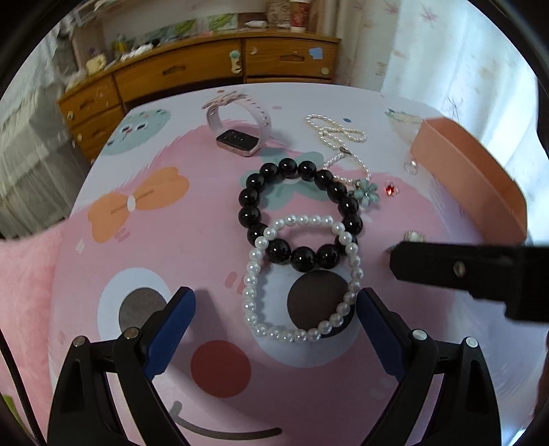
What depth does the camera see pixel 143,322 at? Answer in centimetres.
10.5 centimetres

Is pixel 283,174 further away from the camera than pixel 177,116? True or false?
false

is pixel 175,125 nearer to camera compared to pixel 353,337
True or false?
false

